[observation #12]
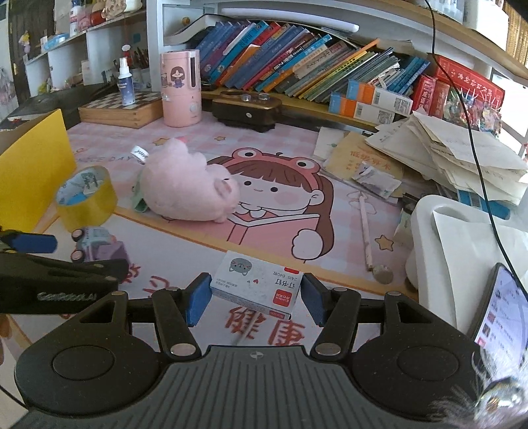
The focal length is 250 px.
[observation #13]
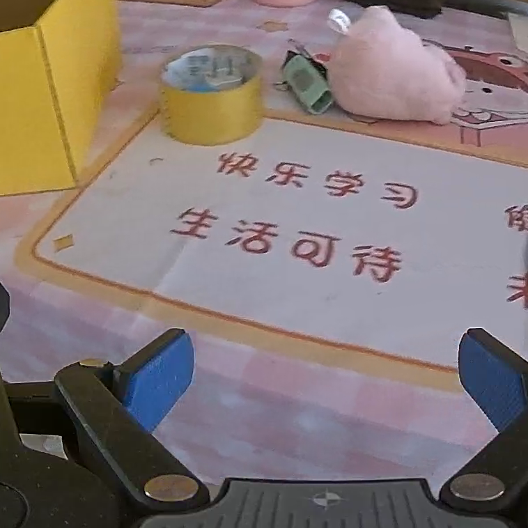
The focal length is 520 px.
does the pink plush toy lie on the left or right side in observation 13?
right
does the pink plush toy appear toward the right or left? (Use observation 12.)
left
